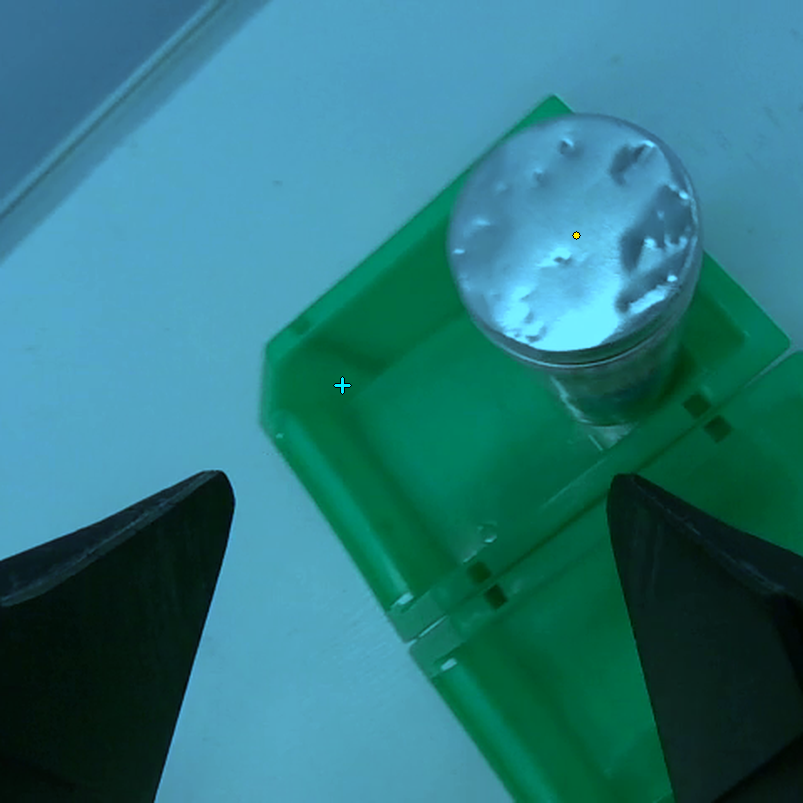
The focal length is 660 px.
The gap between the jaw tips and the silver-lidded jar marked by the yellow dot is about 66 millimeters.
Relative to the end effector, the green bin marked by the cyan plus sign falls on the left.
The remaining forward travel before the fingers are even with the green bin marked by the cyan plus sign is 116 millimeters.
